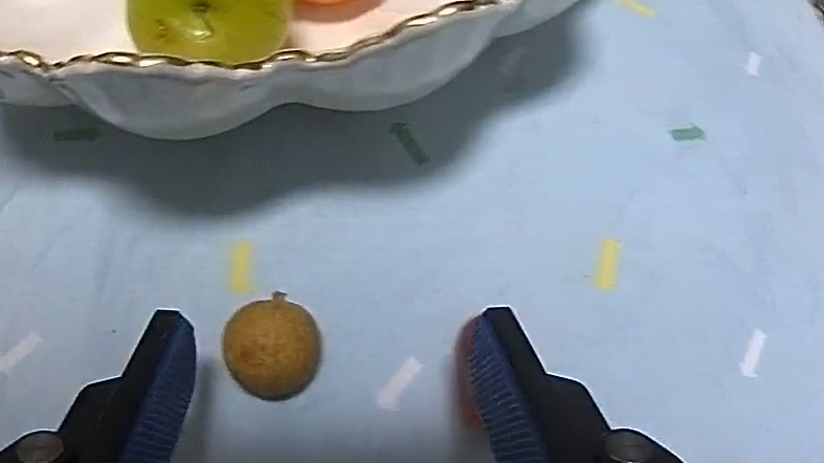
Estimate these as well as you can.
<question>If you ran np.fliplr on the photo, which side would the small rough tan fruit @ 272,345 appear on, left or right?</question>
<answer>right</answer>
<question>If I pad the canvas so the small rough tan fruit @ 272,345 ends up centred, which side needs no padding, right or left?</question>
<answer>right</answer>
